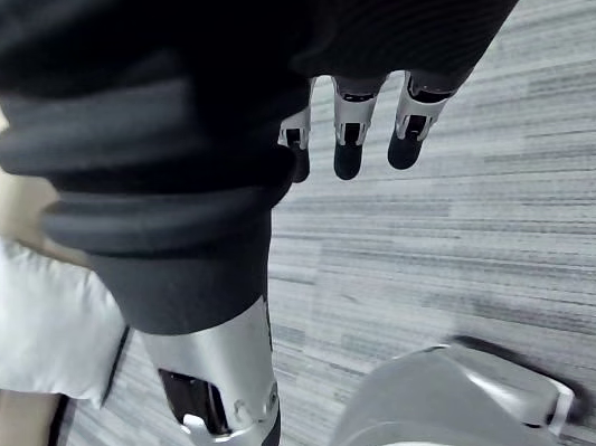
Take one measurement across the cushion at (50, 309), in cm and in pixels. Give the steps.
Physical span: about 36.0 cm
Opposite edges: (21, 390), (67, 264)
Apparent span = sqrt((67 - 21)^2 + (390 - 264)^2) = 134 px
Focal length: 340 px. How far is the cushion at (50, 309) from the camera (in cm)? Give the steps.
Distance from the camera = focal length * physical span / apparent span = 340 * 36.0 / 134 = 91.3 cm
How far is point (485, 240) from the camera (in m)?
0.561
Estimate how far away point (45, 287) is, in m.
0.952
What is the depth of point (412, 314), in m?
0.600
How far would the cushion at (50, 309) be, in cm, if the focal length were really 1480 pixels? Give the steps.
Distance from the camera = focal length * physical span / apparent span = 1480 * 36.0 / 134 = 397.6 cm
